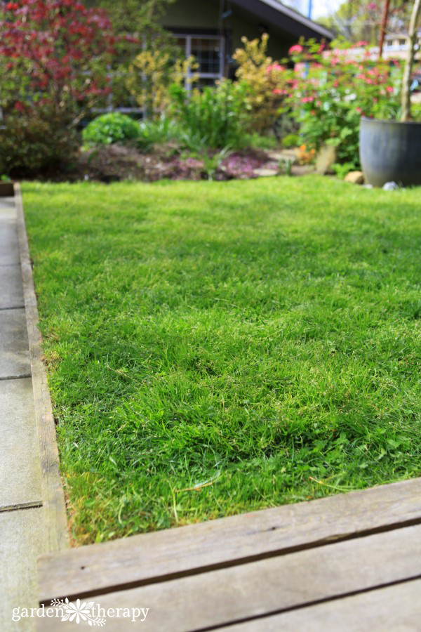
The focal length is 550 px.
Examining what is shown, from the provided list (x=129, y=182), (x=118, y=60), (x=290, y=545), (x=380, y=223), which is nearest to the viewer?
(x=290, y=545)

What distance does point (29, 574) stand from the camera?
5.28 ft

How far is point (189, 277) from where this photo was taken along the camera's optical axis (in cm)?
366

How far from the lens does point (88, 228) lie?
192 inches

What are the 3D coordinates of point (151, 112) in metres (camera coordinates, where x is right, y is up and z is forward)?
(-1.24, 4.24, 11.40)

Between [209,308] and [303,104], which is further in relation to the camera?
[303,104]

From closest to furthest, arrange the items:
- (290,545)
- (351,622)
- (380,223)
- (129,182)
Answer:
(351,622) → (290,545) → (380,223) → (129,182)

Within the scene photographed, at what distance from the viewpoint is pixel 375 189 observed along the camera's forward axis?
6812 mm

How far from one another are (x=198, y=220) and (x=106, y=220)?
0.87 m

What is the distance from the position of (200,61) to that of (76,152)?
22.4 feet

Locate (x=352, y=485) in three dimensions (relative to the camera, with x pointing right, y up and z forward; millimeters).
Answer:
(476, -568, 1830)

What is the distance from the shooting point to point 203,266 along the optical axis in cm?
386

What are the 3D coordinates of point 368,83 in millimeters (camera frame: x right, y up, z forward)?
(2276, 3336, 7855)

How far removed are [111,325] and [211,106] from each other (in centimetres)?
675

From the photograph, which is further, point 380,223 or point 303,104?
point 303,104

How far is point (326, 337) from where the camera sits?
2820mm

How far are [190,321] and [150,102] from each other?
31.0ft

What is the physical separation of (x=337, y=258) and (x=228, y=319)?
1.43 meters

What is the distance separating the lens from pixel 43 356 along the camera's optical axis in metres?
2.69

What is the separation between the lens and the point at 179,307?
3193mm

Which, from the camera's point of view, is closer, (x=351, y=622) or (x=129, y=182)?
(x=351, y=622)

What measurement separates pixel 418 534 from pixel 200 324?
5.40 feet

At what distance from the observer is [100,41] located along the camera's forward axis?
9172 mm
